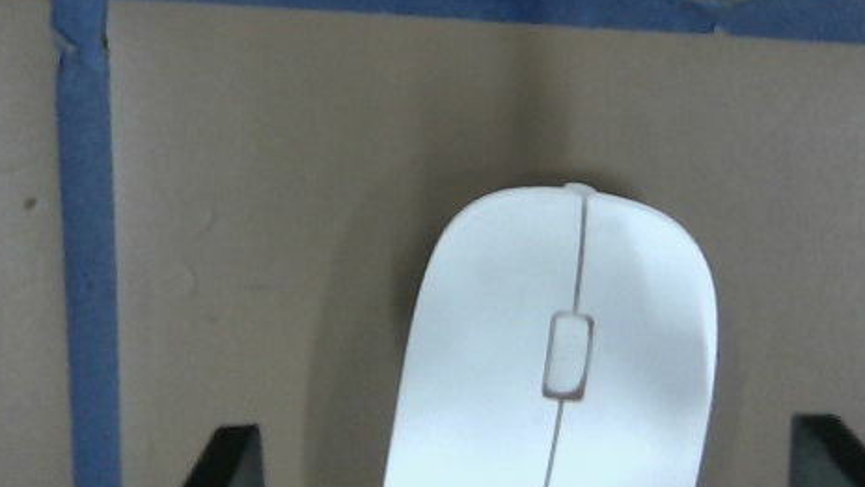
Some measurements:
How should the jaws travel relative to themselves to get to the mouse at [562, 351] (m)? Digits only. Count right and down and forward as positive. (+0.007, -0.019, -0.004)
